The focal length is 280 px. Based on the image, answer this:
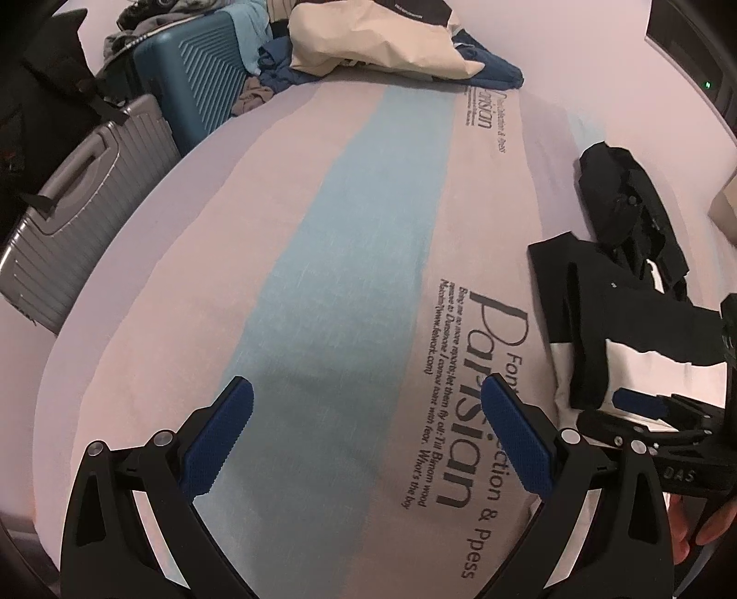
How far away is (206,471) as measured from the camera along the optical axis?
64 mm

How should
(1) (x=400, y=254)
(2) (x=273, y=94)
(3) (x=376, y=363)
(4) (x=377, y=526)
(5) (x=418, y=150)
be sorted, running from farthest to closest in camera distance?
(2) (x=273, y=94), (5) (x=418, y=150), (1) (x=400, y=254), (3) (x=376, y=363), (4) (x=377, y=526)

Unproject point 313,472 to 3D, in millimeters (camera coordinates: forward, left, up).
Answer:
(178, 39, -123)

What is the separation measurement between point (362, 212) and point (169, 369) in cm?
25.4

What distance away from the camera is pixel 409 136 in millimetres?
382

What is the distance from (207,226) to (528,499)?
429mm

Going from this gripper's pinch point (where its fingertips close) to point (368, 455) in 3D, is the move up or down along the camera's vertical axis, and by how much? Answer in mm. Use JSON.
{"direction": "down", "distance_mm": 77}

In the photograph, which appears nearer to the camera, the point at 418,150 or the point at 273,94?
the point at 418,150

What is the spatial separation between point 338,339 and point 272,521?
0.159 meters

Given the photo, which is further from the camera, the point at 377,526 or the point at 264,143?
the point at 264,143

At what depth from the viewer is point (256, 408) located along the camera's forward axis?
0.653 ft

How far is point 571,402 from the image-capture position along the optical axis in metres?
0.193

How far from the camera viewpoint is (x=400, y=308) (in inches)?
9.83

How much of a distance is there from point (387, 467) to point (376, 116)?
49.2 centimetres

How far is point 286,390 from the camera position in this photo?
0.684ft

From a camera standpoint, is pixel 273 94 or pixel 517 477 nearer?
pixel 517 477

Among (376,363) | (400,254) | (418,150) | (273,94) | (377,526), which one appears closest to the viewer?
(377,526)

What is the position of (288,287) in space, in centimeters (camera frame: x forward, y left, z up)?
(25.3, 7.2, 1.5)

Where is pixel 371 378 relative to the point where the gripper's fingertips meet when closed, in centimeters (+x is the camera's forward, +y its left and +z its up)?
(8.8, -0.3, -2.4)

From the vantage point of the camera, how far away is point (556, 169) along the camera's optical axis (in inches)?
14.97

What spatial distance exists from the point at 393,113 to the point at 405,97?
0.075 meters

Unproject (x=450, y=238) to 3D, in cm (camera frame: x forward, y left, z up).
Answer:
(29.1, -9.0, 7.1)

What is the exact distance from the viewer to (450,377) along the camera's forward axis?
8.68 inches

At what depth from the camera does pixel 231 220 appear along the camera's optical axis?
292 millimetres

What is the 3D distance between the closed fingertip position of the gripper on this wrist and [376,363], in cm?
9.5

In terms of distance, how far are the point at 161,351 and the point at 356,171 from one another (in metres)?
0.306

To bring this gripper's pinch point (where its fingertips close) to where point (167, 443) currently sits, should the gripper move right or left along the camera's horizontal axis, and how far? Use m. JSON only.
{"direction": "left", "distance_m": 0.059}
